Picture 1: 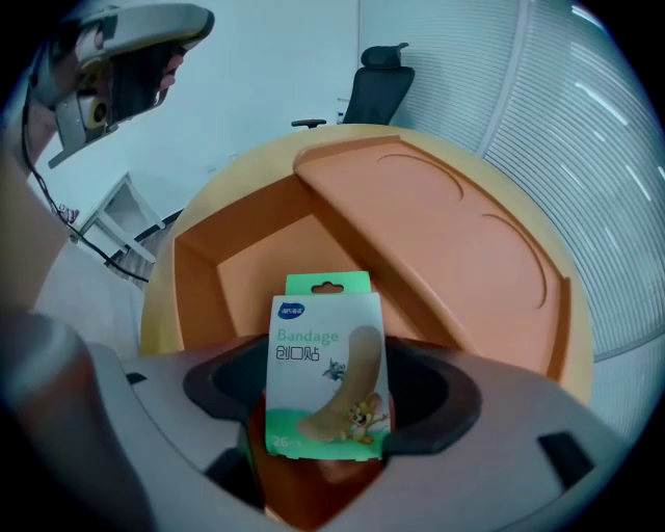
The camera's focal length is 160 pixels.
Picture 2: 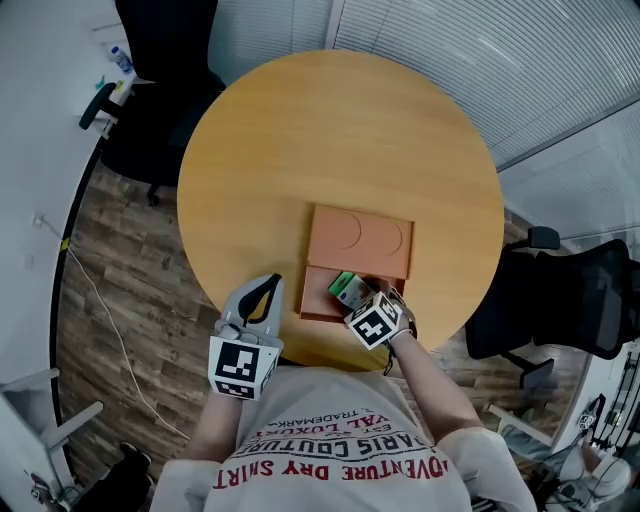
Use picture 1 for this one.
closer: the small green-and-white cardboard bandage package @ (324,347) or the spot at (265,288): The small green-and-white cardboard bandage package @ (324,347).
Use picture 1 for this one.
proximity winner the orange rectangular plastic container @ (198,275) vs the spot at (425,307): The spot at (425,307).
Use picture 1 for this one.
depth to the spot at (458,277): 78 mm.
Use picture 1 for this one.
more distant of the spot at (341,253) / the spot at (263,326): The spot at (341,253).
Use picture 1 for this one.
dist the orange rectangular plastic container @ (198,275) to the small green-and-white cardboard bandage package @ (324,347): 130 mm.
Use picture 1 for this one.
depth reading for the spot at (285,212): 157 mm.
